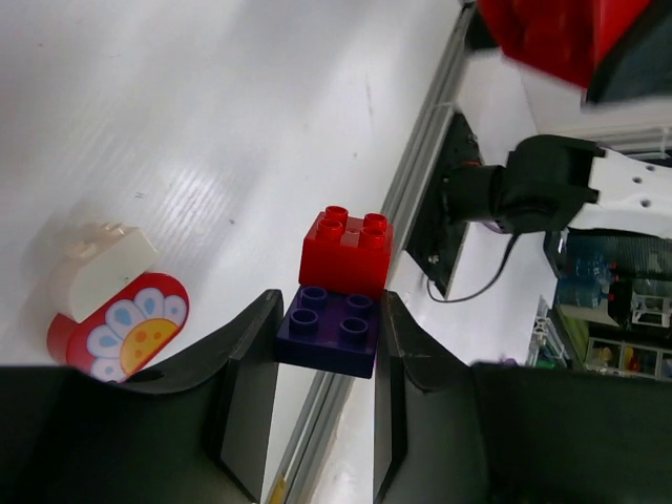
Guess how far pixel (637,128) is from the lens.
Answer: ~63.7 cm
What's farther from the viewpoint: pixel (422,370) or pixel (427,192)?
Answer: pixel (427,192)
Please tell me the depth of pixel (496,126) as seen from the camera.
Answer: ~58.5 cm
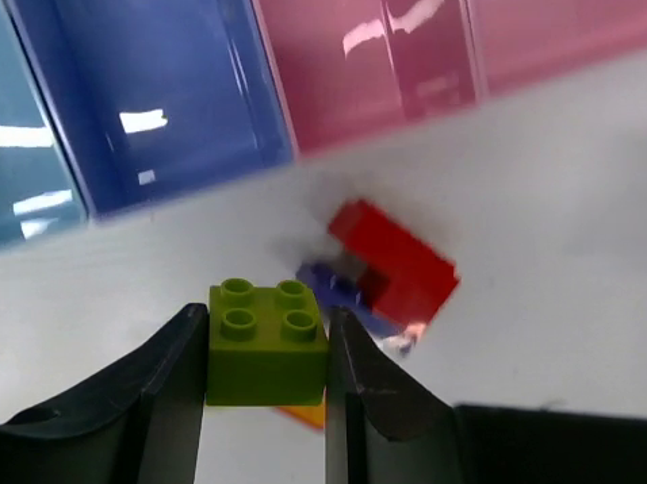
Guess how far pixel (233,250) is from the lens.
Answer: ~26.6 cm
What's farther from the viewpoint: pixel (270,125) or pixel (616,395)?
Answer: pixel (616,395)
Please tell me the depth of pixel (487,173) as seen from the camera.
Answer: ~29.2 cm
